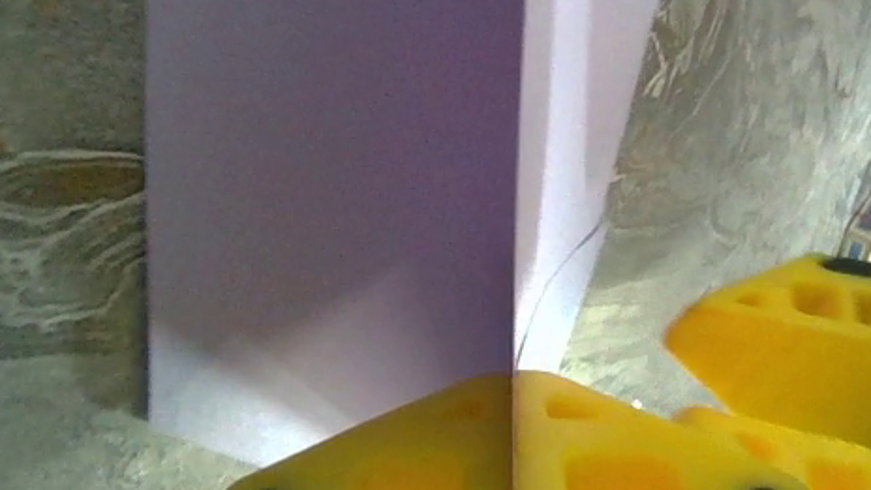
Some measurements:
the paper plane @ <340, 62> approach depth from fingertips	0.3 inches
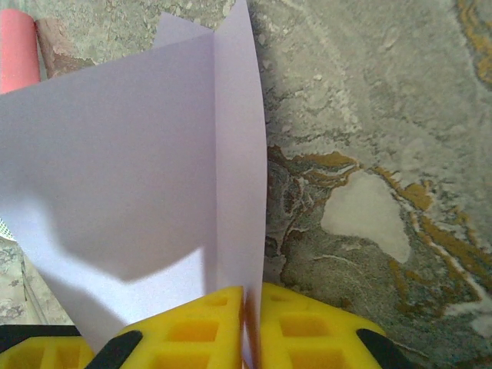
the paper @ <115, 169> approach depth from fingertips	1.2 inches
